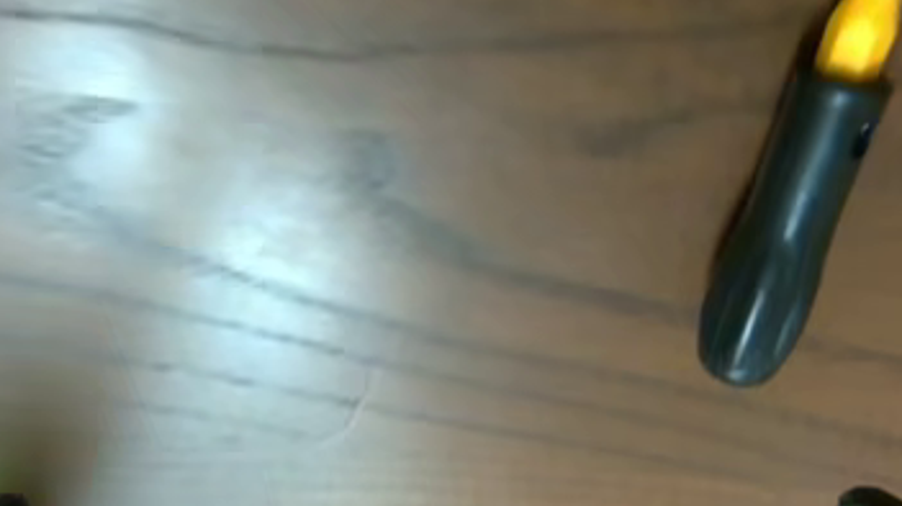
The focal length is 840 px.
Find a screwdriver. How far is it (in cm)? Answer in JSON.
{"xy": [772, 255], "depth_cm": 17.4}
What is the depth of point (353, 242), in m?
0.20
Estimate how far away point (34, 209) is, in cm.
19.3
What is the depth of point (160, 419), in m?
0.23
